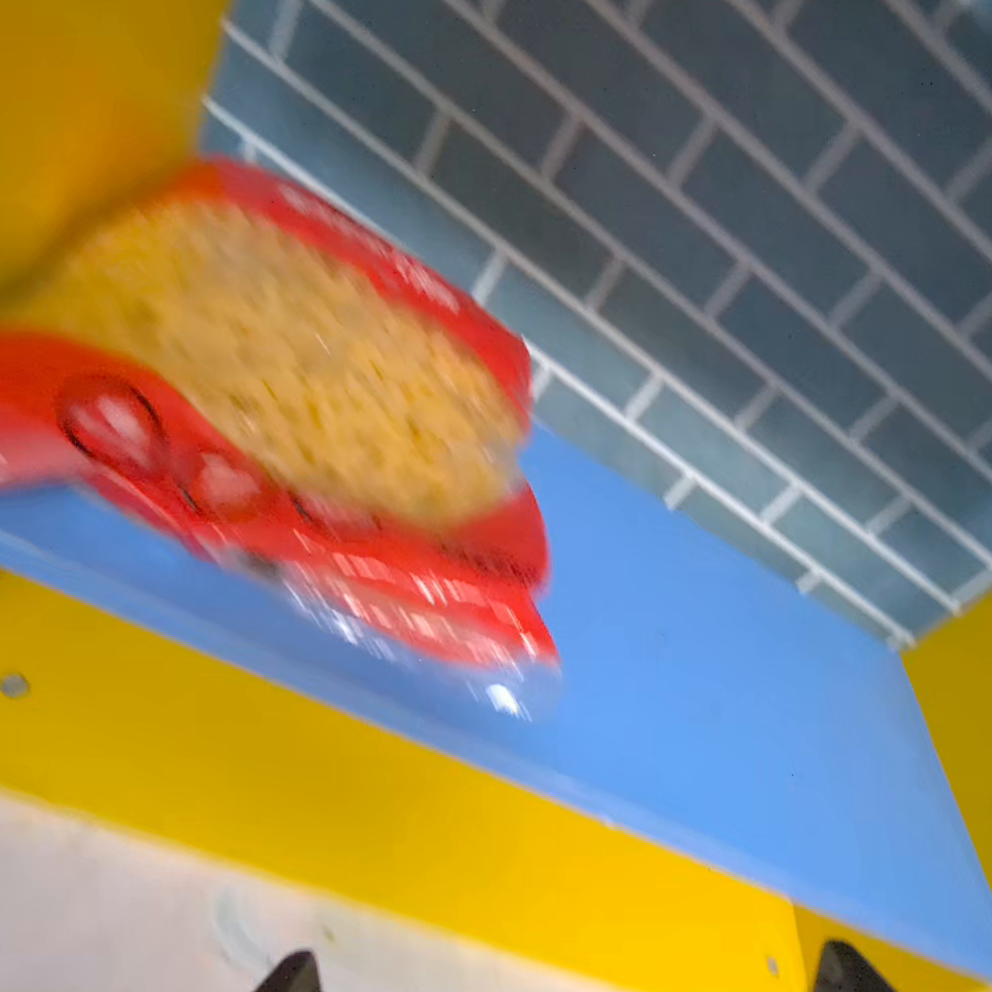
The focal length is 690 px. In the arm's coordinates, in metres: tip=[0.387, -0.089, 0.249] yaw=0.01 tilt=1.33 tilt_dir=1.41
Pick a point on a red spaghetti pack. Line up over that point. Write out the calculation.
Red spaghetti pack: at (237, 367)
Where the gripper would land: below the picture
Error right in the picture ≈ -0.078 m
Error up in the picture ≈ 0.155 m
Picture right, in the arm's axes = (cos(yaw), sin(yaw)) = (cos(0.01), sin(0.01)) = (1.000, 0.010)
Picture up, in the arm's axes = (-sin(yaw), cos(yaw)) = (-0.010, 1.000)
Move = error right × picture right + error up × picture up = -0.078 × (1.000, 0.010) + 0.155 × (-0.010, 1.000) = (-0.080, 0.154) m
Target = tip + move = (0.387, -0.089) + (-0.080, 0.154) = (0.307, 0.065) m
Length of the move = √((-0.080)² + 0.154²) = 0.174 m
Lined up to begin with (within 0.02 m)? 0.174 ≥ 0.02, so no
